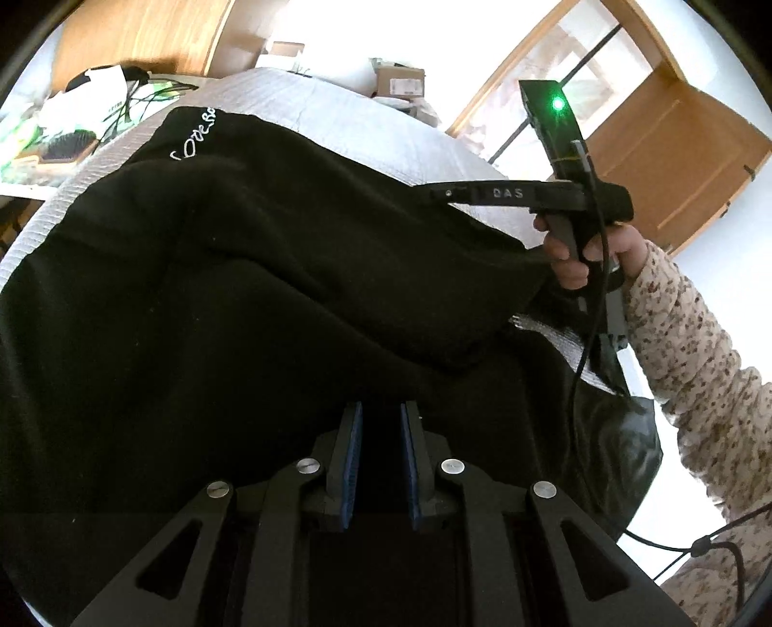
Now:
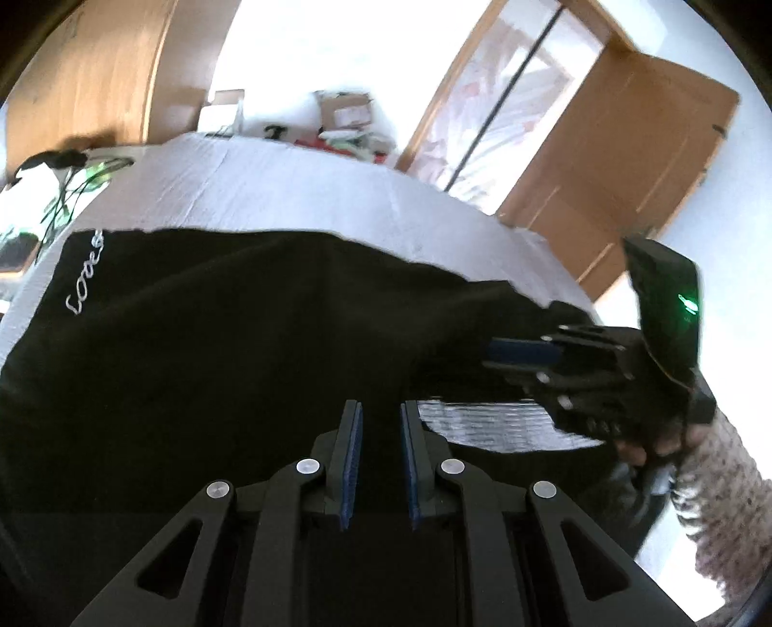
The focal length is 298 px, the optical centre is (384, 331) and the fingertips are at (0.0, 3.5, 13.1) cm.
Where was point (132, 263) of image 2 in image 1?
[243, 142]
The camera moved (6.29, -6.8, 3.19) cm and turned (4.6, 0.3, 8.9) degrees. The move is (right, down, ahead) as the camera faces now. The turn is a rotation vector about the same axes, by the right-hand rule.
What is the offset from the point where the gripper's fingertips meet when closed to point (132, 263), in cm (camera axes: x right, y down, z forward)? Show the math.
Same point in image 1: (243, 142)
Lens distortion: too large to triangulate
Depth by eye ≈ 14.7 cm
Right of the camera ≈ -17.5 cm
Down from the camera ≈ -4.7 cm
From the fingertips = (right, down, depth) - fingertips = (-17.5, -4.7, 14.7) - (0.0, 3.5, 13.1) = (-17.5, -8.2, 1.6) cm
Between the fingers? no
